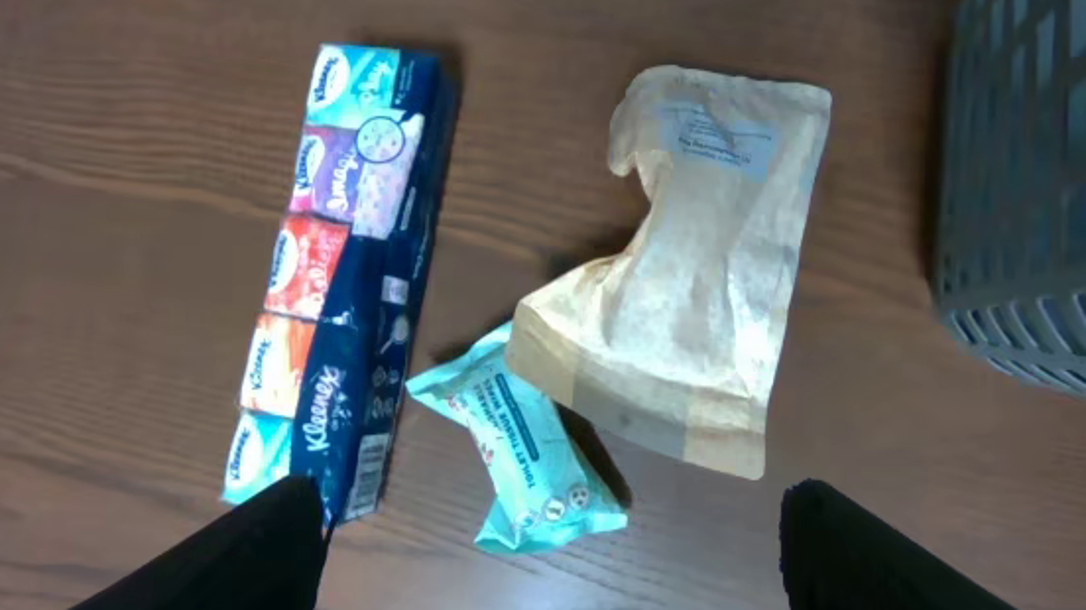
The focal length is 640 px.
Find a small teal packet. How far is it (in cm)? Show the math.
Location: (516, 447)
Endpoints: (458, 357), (567, 541)
Apparent size = √((567 - 458)² + (541 - 357)²) = 214 px
Physical size ≈ 11.6 cm
Distance = focal length × physical size / apparent size = 640 × 11.6 / 214 = 34.7 cm
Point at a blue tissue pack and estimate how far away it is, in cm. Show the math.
Location: (343, 286)
Endpoints: (270, 268), (421, 299)
Apparent size = √((421 - 270)² + (299 - 268)²) = 154 px
Physical size ≈ 8.6 cm
Distance = focal length × physical size / apparent size = 640 × 8.6 / 154 = 35.7 cm
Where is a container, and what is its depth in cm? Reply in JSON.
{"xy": [1071, 187], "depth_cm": 20.6}
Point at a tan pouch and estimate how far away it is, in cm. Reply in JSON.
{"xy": [693, 268], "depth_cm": 34.5}
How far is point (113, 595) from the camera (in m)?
0.060
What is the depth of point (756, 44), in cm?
39.3
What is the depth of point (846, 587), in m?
0.076
